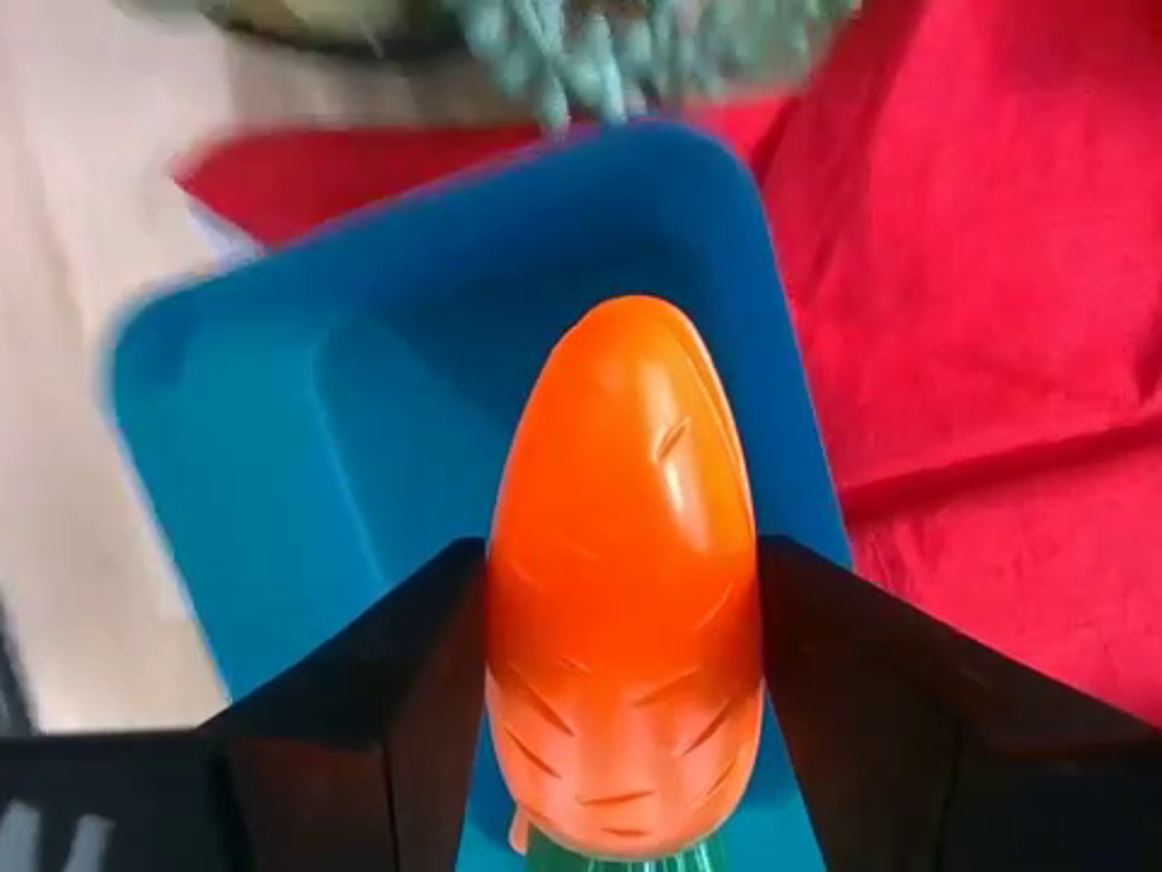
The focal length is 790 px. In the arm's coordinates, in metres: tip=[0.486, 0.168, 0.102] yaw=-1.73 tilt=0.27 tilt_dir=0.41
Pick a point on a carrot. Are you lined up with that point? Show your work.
Carrot: at (625, 645)
Spot straight below the gripper: (632, 569)
Offset right in the image ~ 0.000 m
Offset up in the image ~ -0.002 m
Image right, in the arm's axes = (cos(yaw), sin(yaw)) = (cos(-1.73), sin(-1.73)) = (-0.159, -0.987)
Image up, in the arm's axes = (-sin(yaw), cos(yaw)) = (0.987, -0.159)
Move = offset right * image right + offset up * image up = 0.000 * (-0.159, -0.987) + (-0.002) * (0.987, -0.159) = (-0.002, 0.000) m
Goal = tip + move = (0.486, 0.168) + (-0.002, 0.000) = (0.484, 0.168) m
Length of the move = sqrt((-0.002)**2 + 0.000**2) = 0.002 m
Lined up (within 0.02 m)? 0.002 < 0.02, so yes
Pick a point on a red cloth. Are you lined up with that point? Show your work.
Red cloth: at (1044, 207)
Spot straight below the gripper: (632, 569)
Offset right in the image ~ 0.091 m
Offset up in the image ~ 0.062 m
Image right, in the arm's axes = (cos(yaw), sin(yaw)) = (cos(-1.73), sin(-1.73)) = (-0.159, -0.987)
Image up, in the arm's axes = (-sin(yaw), cos(yaw)) = (0.987, -0.159)
Move = offset right * image right + offset up * image up = 0.091 * (-0.159, -0.987) + 0.062 * (0.987, -0.159) = (0.047, -0.100) m
Goal = tip + move = (0.486, 0.168) + (0.047, -0.100) = (0.533, 0.068) m
Length of the move = sqrt(0.047**2 + (-0.100)**2) = 0.110 m
Lined up (within 0.02 m)? 0.110 >= 0.02, so no
